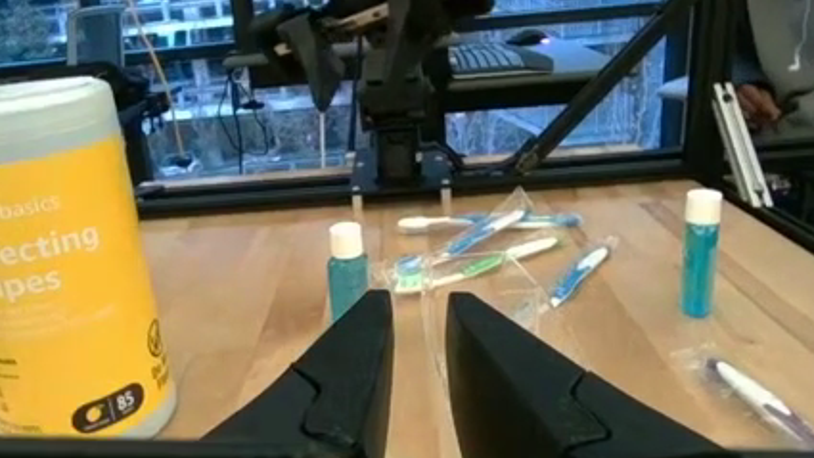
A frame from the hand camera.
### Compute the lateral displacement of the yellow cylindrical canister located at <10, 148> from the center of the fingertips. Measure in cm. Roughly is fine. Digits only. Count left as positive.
18

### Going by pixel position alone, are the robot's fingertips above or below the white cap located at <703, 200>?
below

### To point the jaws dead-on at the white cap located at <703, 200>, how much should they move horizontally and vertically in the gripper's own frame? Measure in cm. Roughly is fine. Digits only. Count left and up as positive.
(-23, -9)

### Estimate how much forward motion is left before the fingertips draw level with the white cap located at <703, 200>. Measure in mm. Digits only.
315

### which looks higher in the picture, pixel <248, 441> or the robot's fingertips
the robot's fingertips

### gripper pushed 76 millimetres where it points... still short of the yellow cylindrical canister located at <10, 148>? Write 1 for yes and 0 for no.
1

